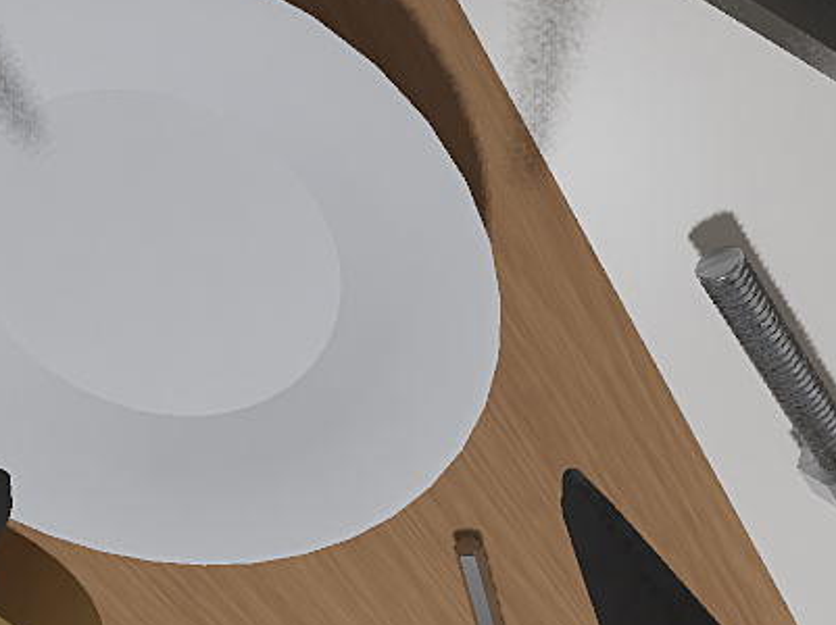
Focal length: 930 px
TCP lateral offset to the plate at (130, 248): Left: 3.7 cm.
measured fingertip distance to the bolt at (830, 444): 12.0 cm.
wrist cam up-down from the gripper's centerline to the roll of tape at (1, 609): Down: 7.9 cm.
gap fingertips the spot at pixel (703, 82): 10.4 cm.
